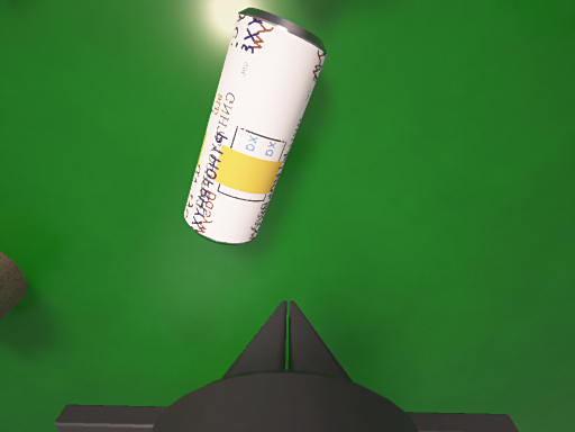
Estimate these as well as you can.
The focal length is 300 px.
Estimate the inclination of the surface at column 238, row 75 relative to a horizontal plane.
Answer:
38°.
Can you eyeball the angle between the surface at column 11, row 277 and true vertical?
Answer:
1°.
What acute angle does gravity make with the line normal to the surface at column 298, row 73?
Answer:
29°.
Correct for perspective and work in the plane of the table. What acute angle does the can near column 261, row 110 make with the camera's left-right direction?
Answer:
69°.
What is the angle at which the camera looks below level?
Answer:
63°.
